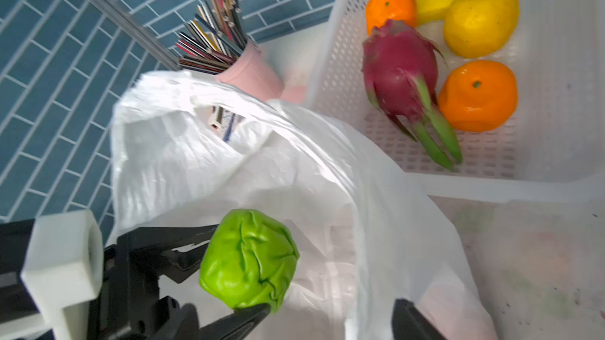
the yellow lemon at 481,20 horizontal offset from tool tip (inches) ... right 8.6
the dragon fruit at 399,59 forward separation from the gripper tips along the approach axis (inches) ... 10.2
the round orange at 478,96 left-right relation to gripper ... right
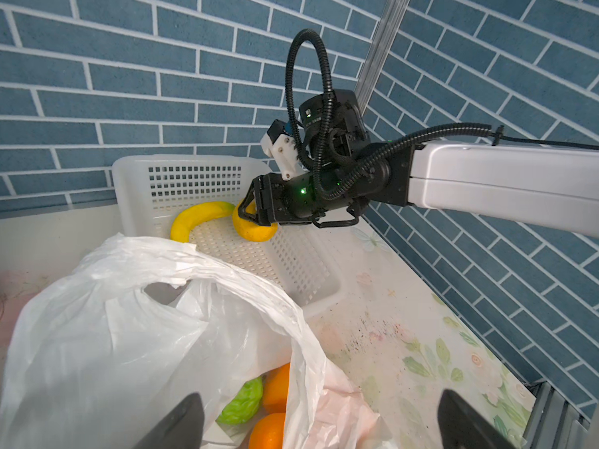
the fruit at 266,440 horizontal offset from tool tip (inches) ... left 2.1
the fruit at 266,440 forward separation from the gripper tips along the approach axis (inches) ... 4.3
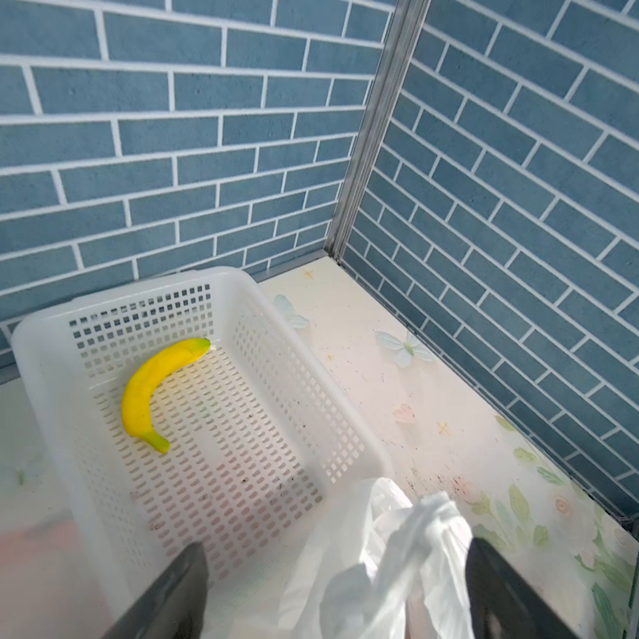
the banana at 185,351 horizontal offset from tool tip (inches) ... left 7.6
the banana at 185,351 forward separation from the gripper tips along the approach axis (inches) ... 14.4
